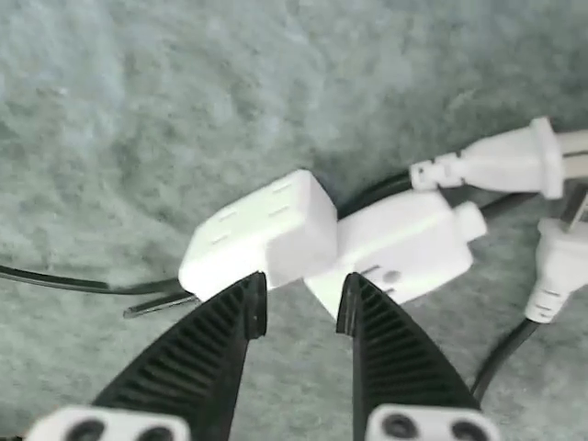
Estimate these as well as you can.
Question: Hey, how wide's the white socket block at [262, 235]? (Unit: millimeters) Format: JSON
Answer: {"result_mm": 34}

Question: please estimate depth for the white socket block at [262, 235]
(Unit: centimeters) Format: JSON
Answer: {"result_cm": 12.9}

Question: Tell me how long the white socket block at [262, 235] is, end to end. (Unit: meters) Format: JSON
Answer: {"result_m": 0.060}

